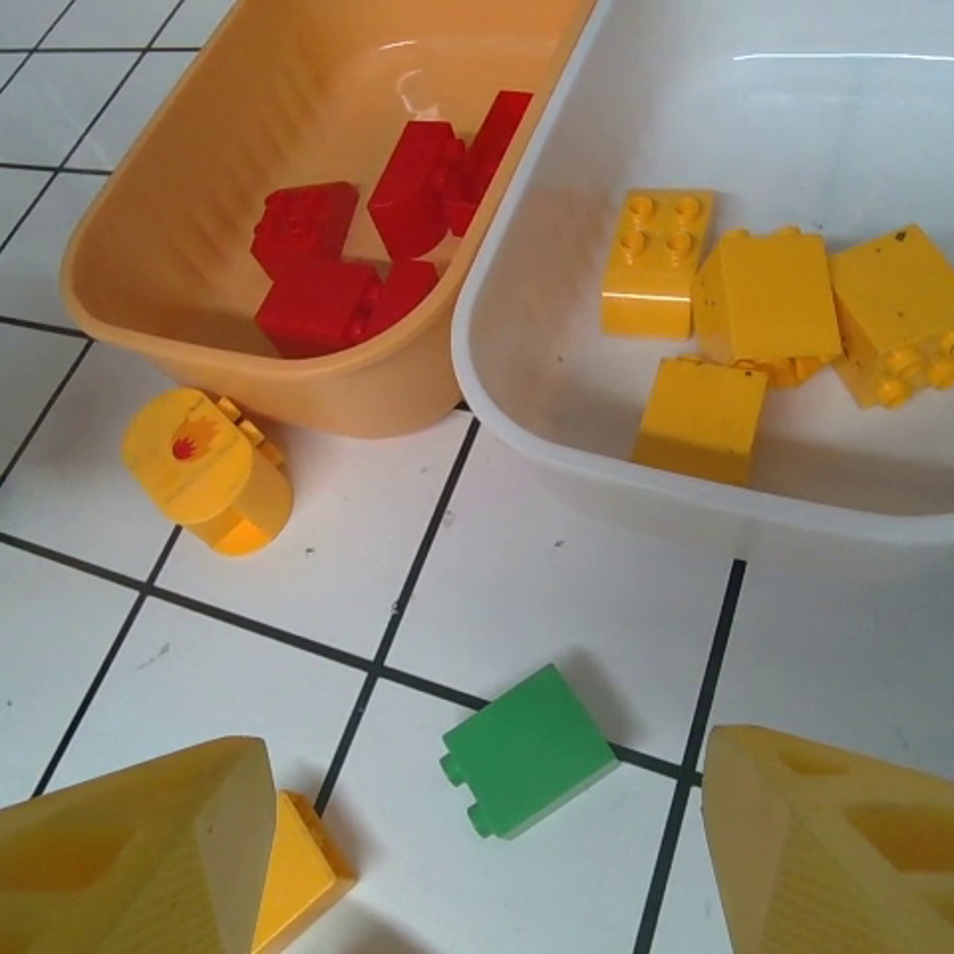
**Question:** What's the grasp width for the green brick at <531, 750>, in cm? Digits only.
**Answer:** 3.8

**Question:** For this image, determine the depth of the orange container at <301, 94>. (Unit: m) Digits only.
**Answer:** 0.371

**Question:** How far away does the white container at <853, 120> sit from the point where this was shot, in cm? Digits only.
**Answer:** 30.0

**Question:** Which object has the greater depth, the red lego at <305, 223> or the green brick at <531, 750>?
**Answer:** red lego

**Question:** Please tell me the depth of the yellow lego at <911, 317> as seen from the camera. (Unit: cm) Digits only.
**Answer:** 22.2

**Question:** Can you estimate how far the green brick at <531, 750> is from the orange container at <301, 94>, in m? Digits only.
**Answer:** 0.317

